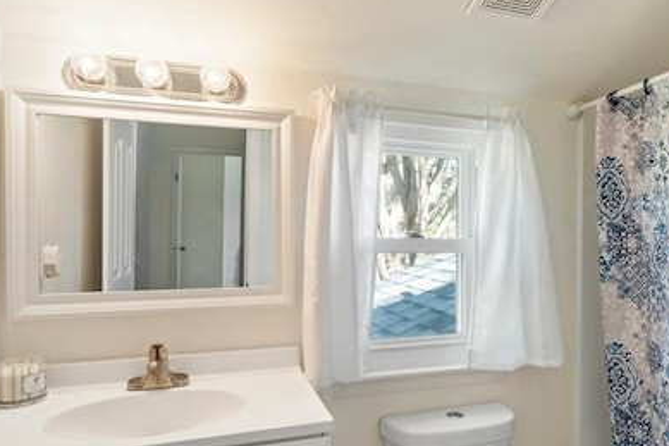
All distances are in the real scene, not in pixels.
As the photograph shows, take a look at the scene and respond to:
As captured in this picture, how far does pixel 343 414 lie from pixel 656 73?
5.56 ft

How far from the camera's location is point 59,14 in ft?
4.63

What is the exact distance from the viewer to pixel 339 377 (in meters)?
1.52

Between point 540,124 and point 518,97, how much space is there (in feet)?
0.48

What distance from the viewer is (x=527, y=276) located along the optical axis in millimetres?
1660

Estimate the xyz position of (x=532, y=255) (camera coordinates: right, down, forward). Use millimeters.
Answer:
(742, 122, 1653)

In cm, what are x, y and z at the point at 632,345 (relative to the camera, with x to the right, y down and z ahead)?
(105, 43, 152)

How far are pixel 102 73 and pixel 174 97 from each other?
20 cm

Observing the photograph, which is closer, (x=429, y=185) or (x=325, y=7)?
(x=325, y=7)

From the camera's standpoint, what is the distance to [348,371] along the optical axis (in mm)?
1530

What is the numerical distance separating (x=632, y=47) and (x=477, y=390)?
1.35 metres

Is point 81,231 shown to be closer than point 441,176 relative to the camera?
Yes

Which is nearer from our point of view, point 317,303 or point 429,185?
point 317,303

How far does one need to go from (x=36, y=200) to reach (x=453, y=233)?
4.44 feet

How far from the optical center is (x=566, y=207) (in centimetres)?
182

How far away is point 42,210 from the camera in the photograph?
1.46m

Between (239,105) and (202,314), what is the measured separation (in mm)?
671

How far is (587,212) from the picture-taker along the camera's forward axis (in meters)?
1.81

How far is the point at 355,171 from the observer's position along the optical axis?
1.58m

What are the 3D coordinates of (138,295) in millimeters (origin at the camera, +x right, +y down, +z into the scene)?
(-581, 221, 1493)

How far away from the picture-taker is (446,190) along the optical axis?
1793 millimetres
